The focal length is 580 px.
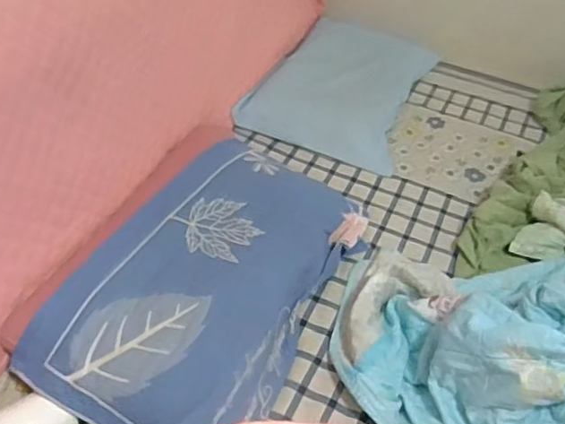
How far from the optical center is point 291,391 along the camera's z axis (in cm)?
100.9

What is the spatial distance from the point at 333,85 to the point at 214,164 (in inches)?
23.67

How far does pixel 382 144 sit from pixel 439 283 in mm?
546

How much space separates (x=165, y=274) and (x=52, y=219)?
212mm

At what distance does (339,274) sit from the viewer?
120.9cm

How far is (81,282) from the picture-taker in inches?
37.73

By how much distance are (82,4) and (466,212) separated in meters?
0.947

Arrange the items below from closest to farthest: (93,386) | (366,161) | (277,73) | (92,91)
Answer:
1. (93,386)
2. (92,91)
3. (366,161)
4. (277,73)

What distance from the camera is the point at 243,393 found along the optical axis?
0.941 meters

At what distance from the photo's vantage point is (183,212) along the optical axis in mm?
1124

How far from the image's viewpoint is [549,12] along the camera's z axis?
2.059 m

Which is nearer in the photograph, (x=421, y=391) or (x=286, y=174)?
(x=421, y=391)

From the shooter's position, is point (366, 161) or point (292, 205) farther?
point (366, 161)

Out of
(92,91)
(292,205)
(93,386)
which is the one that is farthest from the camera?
(292,205)

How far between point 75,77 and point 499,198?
3.006 ft

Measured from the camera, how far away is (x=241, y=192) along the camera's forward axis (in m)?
1.199

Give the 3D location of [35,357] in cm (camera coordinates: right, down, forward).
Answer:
(-38.4, 22.5, 91.0)

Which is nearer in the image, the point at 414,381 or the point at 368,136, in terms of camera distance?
the point at 414,381

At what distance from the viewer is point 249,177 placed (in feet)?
4.036

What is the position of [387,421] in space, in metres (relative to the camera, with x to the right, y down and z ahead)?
(0.174, 0.347, 0.954)

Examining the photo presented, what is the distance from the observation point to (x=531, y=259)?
1.241 m

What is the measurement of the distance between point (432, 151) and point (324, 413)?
32.13 inches

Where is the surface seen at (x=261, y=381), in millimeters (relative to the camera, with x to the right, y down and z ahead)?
(-37, 290, 991)
